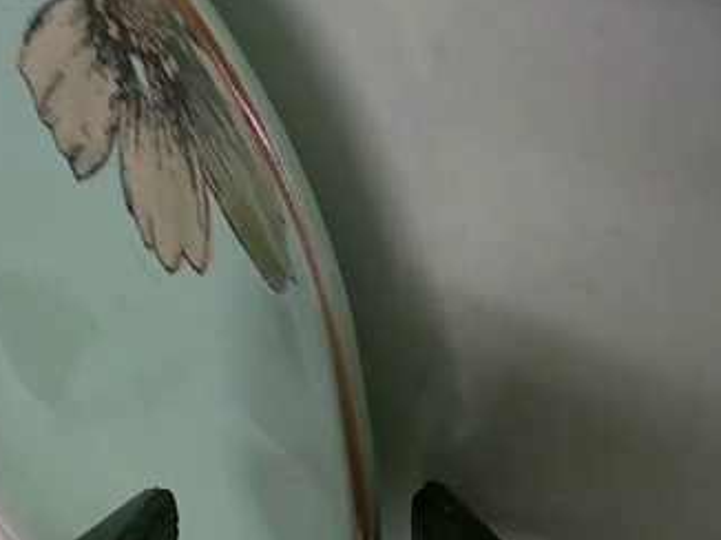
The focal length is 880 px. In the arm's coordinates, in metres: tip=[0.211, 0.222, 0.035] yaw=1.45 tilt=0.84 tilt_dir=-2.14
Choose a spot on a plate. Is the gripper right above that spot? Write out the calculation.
Plate: pixel (67, 184)
Where the gripper would land: (342, 472)
Gap right in the image ≈ -0.078 m
Gap up in the image ≈ 0.036 m
Image right, in the arm's axes = (cos(yaw), sin(yaw)) = (cos(1.45), sin(1.45)) = (0.121, 0.993)
Image up, in the arm's axes = (-sin(yaw), cos(yaw)) = (-0.993, 0.121)
Move = gap right × image right + gap up × image up = -0.078 × (0.121, 0.993) + 0.036 × (-0.993, 0.121) = (-0.045, -0.073) m
New position = tip + move = (0.211, 0.222) + (-0.045, -0.073) = (0.166, 0.149) m
Distance to move = √((-0.045)² + (-0.073)²) = 0.086 m
Lined up (within 0.02 m)? 0.086 ≥ 0.02, so no
